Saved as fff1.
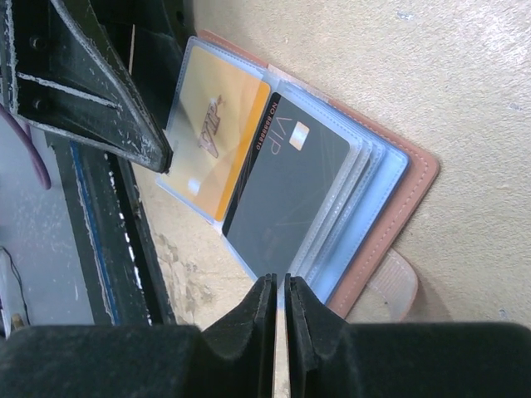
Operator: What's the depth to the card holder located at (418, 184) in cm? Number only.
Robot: 13.9
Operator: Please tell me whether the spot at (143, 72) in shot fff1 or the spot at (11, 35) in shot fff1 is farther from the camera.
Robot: spot at (143, 72) in shot fff1
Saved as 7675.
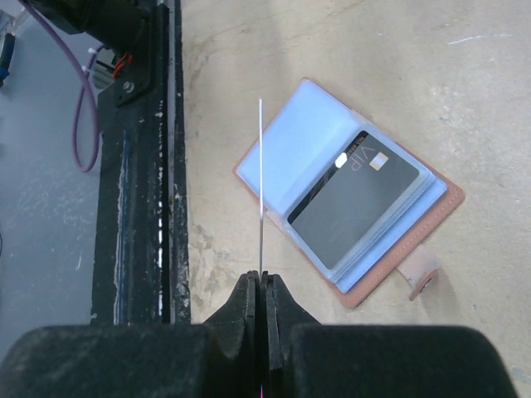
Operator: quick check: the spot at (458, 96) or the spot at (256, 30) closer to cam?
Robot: spot at (458, 96)
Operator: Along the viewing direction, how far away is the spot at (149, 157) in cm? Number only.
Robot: 41.1
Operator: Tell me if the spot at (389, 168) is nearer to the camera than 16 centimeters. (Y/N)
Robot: N
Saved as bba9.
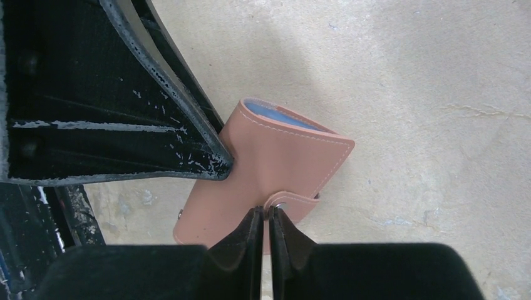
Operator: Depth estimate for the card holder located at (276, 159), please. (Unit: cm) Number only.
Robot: 13.7
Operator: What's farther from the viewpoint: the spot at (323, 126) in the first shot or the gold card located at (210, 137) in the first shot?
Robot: gold card located at (210, 137) in the first shot
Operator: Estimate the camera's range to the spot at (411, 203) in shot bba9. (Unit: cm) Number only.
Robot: 20.0
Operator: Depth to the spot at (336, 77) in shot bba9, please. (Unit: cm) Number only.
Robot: 20.0
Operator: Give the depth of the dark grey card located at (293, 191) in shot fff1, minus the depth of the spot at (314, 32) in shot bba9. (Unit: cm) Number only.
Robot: -4.0
